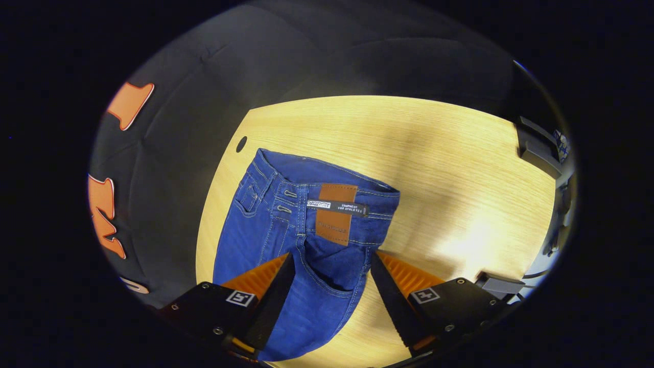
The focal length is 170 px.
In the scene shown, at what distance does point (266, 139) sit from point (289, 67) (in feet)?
0.890

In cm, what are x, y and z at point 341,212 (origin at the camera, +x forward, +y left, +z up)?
(14.0, -1.2, -2.4)

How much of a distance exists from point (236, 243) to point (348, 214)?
0.222m

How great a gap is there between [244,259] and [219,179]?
28.3 cm

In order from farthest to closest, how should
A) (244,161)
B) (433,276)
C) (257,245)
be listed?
(244,161), (257,245), (433,276)

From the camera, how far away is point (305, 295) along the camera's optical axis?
140mm

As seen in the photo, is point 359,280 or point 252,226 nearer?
point 359,280

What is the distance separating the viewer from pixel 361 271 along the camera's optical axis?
4.89 inches

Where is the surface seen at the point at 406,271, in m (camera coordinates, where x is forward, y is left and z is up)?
(0.092, -0.056, -0.066)

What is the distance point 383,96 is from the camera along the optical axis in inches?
6.66

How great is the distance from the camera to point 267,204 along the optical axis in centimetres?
20.8

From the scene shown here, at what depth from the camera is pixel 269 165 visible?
229 millimetres

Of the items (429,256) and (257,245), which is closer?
(429,256)

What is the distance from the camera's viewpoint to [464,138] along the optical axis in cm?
10.5

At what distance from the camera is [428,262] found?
0.100 m

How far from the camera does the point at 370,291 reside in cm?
11.8

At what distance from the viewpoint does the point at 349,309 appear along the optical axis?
0.114 metres

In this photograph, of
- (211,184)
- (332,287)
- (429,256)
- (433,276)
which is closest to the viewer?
(433,276)

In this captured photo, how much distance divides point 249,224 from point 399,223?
0.208 meters

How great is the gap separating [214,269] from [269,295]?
0.342 metres

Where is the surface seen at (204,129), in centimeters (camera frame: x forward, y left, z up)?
(34.0, 35.3, 19.2)

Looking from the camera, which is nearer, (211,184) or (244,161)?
(244,161)

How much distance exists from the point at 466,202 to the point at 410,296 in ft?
0.299
